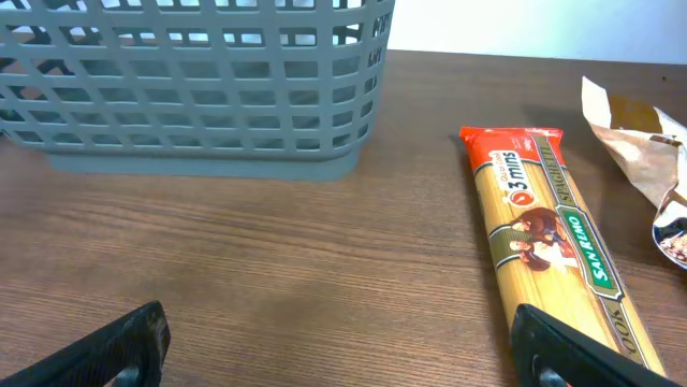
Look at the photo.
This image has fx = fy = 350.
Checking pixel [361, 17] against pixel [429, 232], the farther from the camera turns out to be pixel [429, 232].
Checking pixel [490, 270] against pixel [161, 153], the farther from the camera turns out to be pixel [161, 153].
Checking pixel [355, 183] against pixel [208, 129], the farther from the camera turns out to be pixel [355, 183].
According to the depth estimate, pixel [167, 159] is 0.328 metres from the camera.
